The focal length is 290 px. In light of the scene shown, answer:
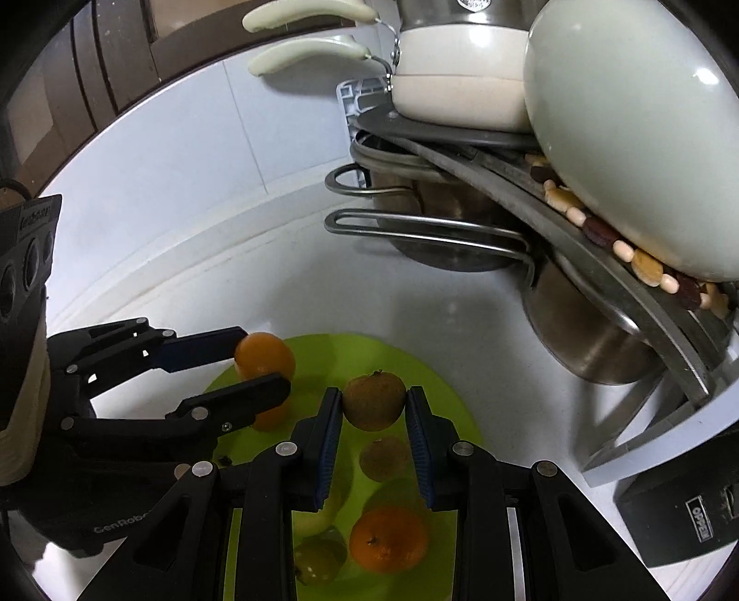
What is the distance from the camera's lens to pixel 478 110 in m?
0.145

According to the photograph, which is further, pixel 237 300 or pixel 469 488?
pixel 237 300

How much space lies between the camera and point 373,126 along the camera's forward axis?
0.209 meters

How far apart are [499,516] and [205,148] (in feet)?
1.317

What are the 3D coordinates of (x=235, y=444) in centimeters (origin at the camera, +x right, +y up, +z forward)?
(-10.3, -9.4, 17.9)

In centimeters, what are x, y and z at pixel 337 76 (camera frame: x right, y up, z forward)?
(-4.4, 28.9, 24.9)

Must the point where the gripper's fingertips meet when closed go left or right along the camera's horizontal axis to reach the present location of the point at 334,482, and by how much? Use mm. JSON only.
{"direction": "left", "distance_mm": 26}

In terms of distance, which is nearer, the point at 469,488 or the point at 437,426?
the point at 469,488

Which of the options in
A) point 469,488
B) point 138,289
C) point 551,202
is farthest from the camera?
point 138,289

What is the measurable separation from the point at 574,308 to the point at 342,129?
33.1cm

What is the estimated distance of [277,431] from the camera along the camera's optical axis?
0.183 meters

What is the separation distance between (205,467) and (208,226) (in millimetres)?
350

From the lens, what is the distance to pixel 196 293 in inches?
12.02

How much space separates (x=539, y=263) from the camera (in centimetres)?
17.9

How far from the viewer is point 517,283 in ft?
0.804

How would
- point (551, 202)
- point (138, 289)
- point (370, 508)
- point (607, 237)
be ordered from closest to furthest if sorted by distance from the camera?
point (607, 237), point (551, 202), point (370, 508), point (138, 289)

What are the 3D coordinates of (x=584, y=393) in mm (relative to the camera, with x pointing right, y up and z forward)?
(160, -57, 169)

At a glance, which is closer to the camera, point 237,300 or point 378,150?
point 378,150

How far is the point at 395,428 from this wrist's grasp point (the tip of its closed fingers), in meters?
0.057

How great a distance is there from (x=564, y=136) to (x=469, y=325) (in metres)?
0.168

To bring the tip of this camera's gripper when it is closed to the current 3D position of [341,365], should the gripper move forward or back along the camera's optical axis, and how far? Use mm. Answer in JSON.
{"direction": "forward", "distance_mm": 73}

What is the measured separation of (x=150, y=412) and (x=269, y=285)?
189mm

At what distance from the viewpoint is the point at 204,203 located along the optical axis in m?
0.308

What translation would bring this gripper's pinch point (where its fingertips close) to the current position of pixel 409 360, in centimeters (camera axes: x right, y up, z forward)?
(2.3, 0.8, 6.0)

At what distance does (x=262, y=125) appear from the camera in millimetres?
267

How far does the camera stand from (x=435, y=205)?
20.7 cm
